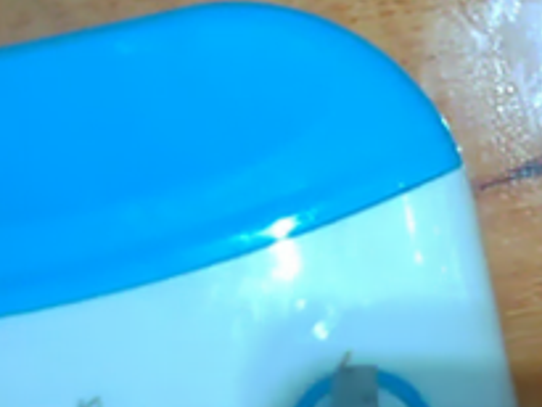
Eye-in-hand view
Input: Depth estimate for the surface at x=495, y=54, please.
Output: approx. 0.242m
Input: Depth estimate for the desk lamp @ x=83, y=292, please.
Output: approx. 0.220m
Input: Depth estimate for the surface at x=278, y=339, please.
Output: approx. 0.216m
Input: Depth estimate for the surface at x=403, y=93, please.
Output: approx. 0.226m
Input: Depth estimate for the surface at x=530, y=339, please.
Output: approx. 0.240m
Input: Depth estimate for the surface at x=292, y=154, please.
Output: approx. 0.220m
Input: What's the range from the camera to the surface at x=175, y=392?
Output: approx. 0.216m
